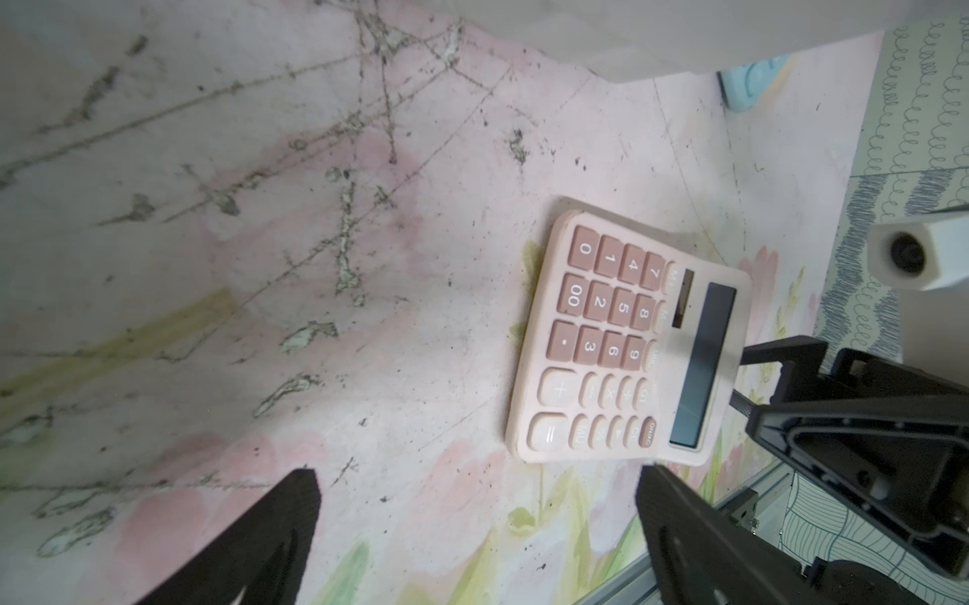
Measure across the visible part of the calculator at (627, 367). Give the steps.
True size ≈ 11.8 cm
Opposite edges: (604, 458), (659, 242)
Apparent size = √((659 - 604)² + (458 - 242)²) = 223 px
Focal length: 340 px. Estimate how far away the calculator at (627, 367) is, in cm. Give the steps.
Depth = focal length × true size / apparent size = 340 × 11.8 / 223 = 18.0 cm
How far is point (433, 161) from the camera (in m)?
0.130
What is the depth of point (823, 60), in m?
0.337
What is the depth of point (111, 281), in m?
0.087
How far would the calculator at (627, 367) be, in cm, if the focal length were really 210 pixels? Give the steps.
Depth = focal length × true size / apparent size = 210 × 11.8 / 223 = 11.1 cm
